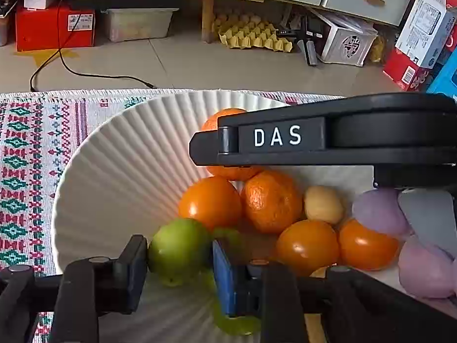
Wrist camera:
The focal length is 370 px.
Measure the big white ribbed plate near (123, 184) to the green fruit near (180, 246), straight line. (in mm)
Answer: about 59 millimeters
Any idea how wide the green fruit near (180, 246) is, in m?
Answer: about 0.028 meters
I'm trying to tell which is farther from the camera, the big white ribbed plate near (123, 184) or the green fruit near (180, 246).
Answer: the big white ribbed plate
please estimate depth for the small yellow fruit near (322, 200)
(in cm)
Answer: about 19.7 centimeters
